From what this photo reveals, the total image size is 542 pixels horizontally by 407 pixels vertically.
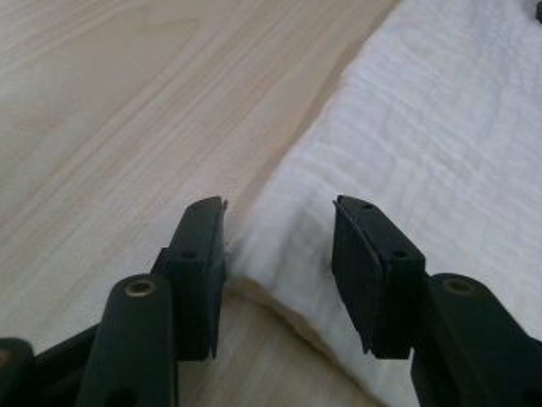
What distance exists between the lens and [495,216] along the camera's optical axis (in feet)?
0.506

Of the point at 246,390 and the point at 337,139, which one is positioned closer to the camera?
the point at 246,390

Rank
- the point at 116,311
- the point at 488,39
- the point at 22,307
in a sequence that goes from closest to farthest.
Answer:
the point at 116,311
the point at 22,307
the point at 488,39

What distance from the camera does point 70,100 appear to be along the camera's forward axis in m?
0.128

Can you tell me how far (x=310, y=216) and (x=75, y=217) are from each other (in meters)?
0.072

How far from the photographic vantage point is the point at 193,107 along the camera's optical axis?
140 millimetres

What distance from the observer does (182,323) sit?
7.2cm

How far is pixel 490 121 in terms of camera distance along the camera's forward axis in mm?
180

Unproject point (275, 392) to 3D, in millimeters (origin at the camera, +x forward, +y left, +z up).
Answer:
(102, -1, -53)

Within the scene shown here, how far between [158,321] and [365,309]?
0.143 feet

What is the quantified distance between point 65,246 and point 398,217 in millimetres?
113

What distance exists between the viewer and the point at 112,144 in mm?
124

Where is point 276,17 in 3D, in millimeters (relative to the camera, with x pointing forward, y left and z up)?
(179, -3, 91)

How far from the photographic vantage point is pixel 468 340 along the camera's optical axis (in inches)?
2.23

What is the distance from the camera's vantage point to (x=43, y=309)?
95 millimetres

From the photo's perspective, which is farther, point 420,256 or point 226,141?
point 226,141

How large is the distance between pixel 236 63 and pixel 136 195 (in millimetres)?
76
